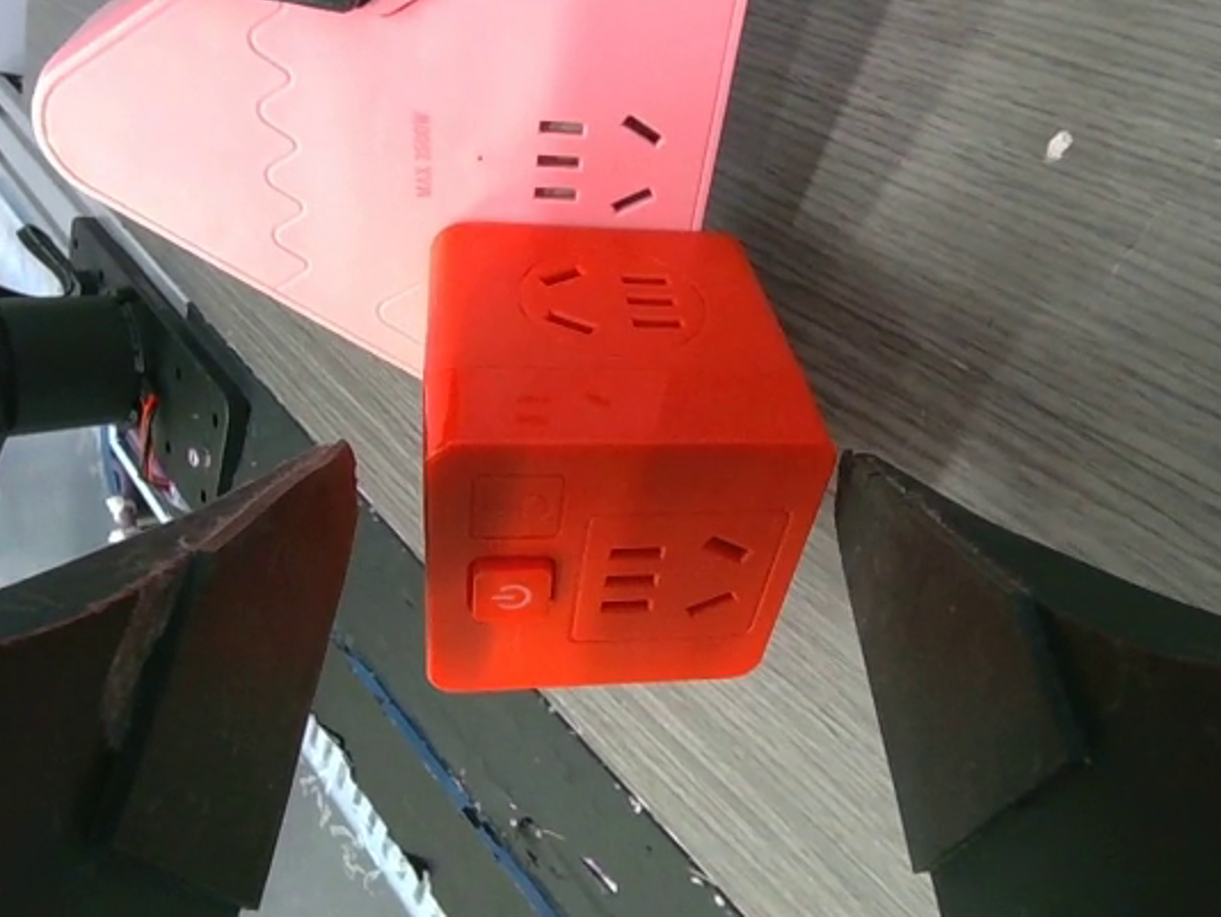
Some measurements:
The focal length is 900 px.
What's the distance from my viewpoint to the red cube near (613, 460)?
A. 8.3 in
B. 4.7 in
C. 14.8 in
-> B. 4.7 in
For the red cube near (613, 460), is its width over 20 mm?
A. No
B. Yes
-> B. Yes
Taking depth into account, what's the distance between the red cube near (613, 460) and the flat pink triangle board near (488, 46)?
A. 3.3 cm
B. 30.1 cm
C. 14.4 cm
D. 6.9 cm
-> D. 6.9 cm
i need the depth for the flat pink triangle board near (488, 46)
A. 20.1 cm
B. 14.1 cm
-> B. 14.1 cm
